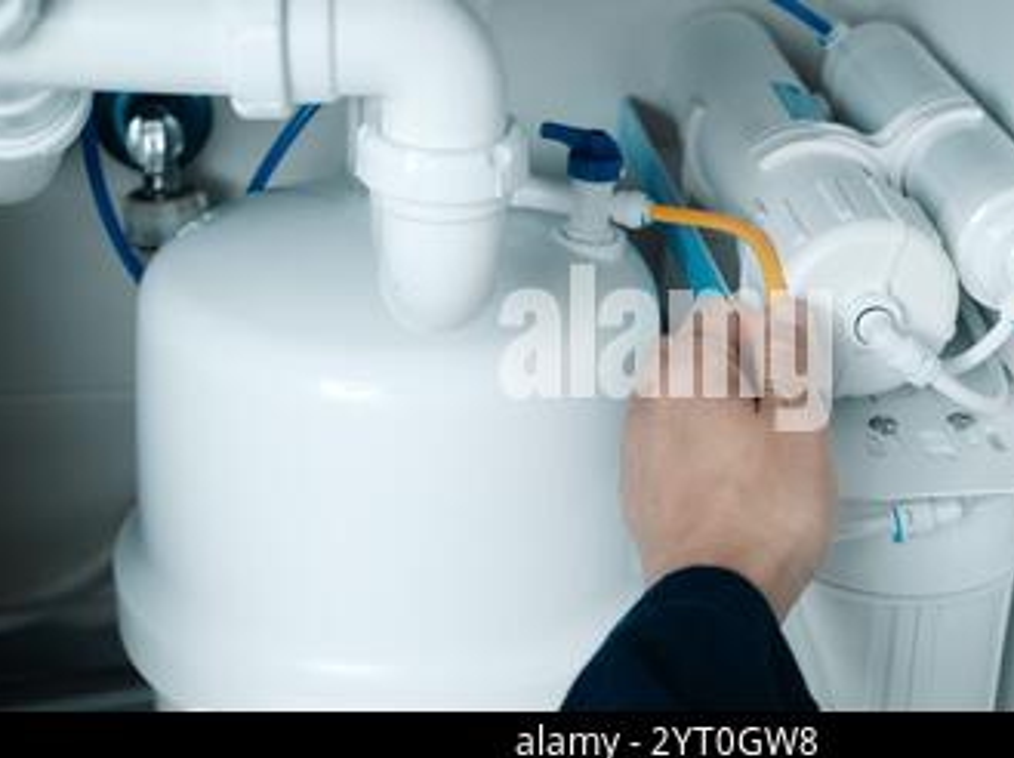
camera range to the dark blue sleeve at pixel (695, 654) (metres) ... 0.935
